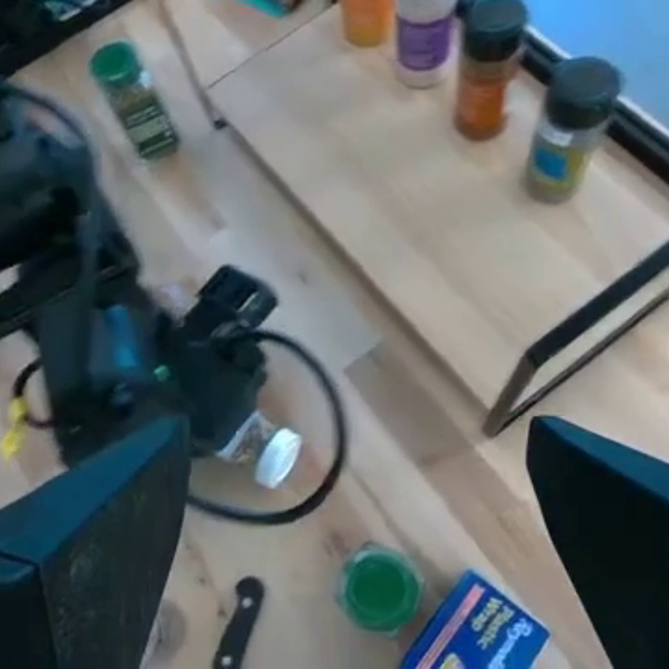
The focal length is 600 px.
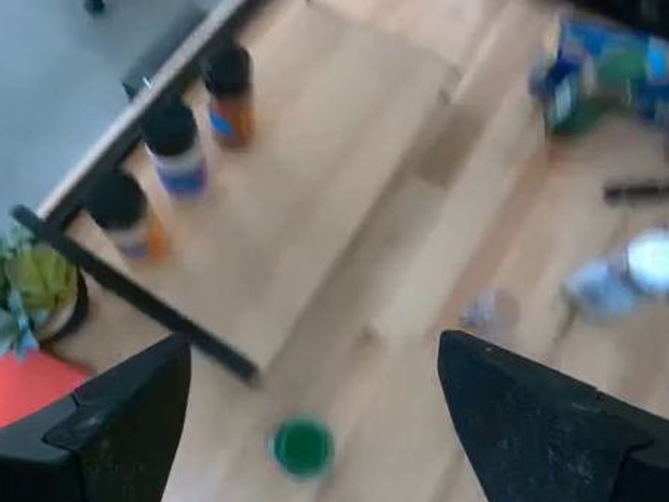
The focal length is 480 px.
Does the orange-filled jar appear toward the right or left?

Left

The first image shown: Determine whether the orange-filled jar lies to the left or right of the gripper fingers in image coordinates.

Right

